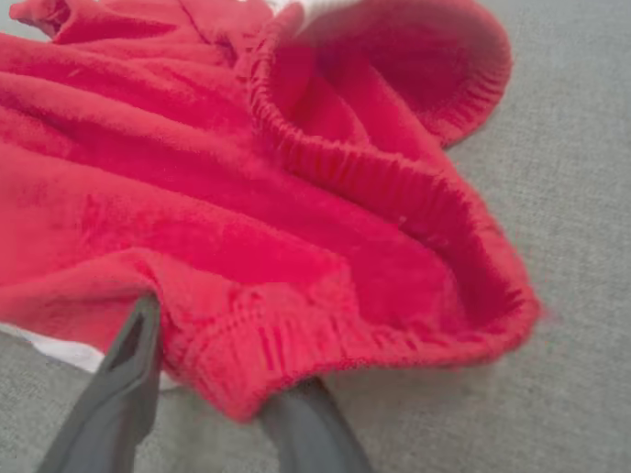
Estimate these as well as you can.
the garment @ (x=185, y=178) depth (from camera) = 137 millimetres
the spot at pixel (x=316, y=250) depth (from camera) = 121 millimetres
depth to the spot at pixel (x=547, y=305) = 121 millimetres
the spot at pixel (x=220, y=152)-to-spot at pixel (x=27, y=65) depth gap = 29 millimetres
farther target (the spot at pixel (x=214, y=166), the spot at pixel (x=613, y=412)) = the spot at pixel (x=214, y=166)
